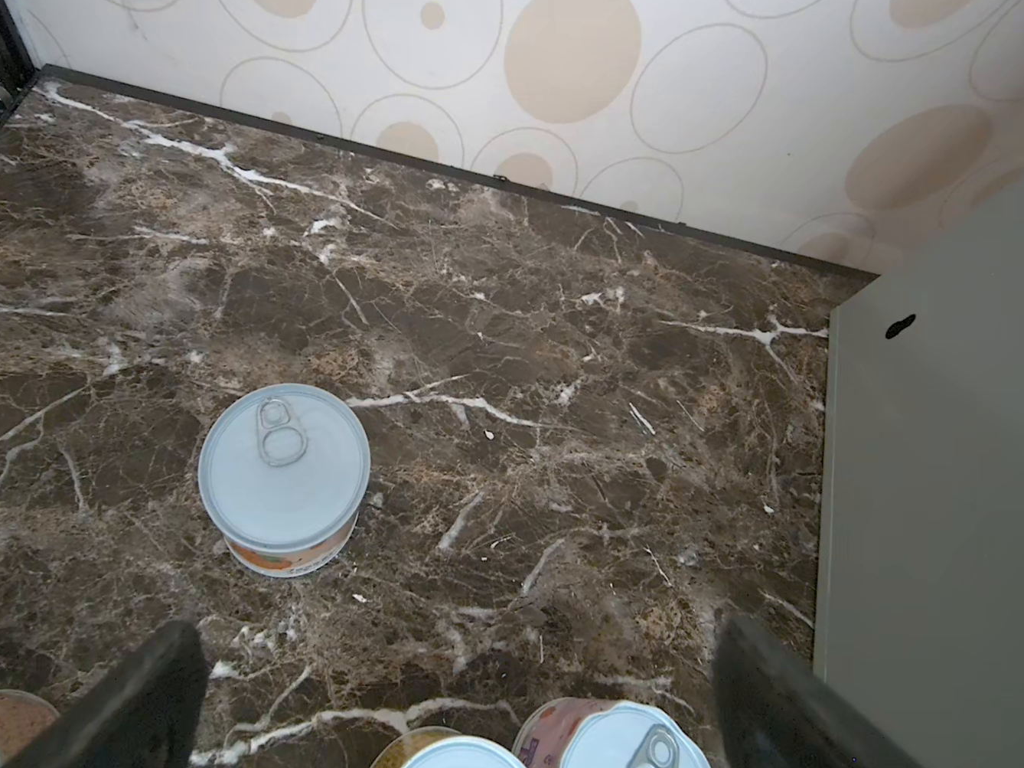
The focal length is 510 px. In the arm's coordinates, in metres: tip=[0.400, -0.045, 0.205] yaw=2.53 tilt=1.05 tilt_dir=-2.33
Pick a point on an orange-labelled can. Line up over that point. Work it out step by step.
Orange-labelled can: at (285, 472)
Where the gripper would land: (353, 691)
Error right in the image ≈ -0.044 m
Error up in the image ≈ 0.079 m
Image right, in the arm's axes = (cos(yaw), sin(yaw)) = (cos(2.53), sin(2.53)) = (-0.819, 0.574)
Image up, in the arm's axes = (-sin(yaw), cos(yaw)) = (-0.574, -0.819)
Move = error right * image right + error up * image up = -0.044 * (-0.819, 0.574) + 0.079 * (-0.574, -0.819) = (-0.009, -0.090) m
New position = tip + move = (0.400, -0.045) + (-0.009, -0.090) = (0.391, -0.135) m
Distance to move = sqrt((-0.009)^2 + (-0.090)^2) = 0.090 m
Already lined up (within 0.02 m)? 0.090 >= 0.02, so no
